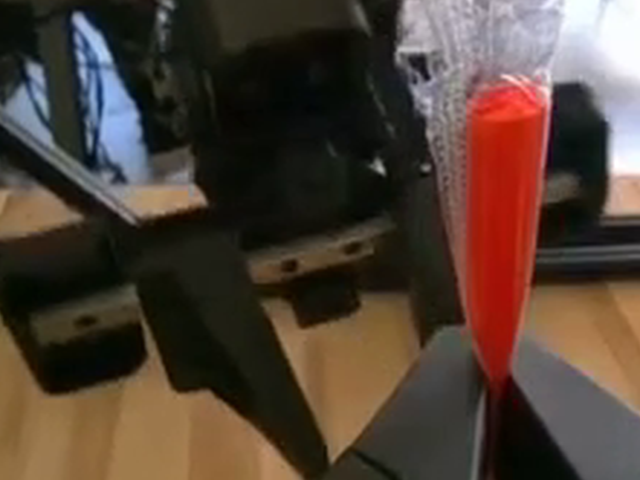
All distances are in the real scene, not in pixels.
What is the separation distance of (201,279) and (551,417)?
0.601 feet

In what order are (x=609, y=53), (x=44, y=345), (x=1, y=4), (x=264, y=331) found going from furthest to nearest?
(x=609, y=53) → (x=1, y=4) → (x=44, y=345) → (x=264, y=331)

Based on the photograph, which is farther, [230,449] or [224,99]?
[230,449]

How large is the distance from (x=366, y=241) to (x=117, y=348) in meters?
0.082

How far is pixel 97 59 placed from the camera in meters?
1.841

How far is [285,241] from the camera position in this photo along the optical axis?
0.285 m

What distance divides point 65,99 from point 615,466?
177.4cm

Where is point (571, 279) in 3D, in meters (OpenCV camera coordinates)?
(0.196, 0.030, 0.719)

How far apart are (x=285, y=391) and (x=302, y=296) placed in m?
0.055

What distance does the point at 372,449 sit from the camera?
75 millimetres

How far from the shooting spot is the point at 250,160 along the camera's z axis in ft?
0.925

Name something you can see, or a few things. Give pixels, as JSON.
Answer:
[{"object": "orange-red handle", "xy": [496, 284]}]

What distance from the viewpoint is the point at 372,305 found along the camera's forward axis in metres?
0.698

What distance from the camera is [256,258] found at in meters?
0.281

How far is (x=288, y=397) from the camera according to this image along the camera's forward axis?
0.799 ft

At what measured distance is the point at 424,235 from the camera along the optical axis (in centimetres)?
26.7

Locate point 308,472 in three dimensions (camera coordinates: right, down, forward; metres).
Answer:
(-0.002, 0.057, 0.233)

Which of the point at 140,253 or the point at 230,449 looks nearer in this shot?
the point at 140,253
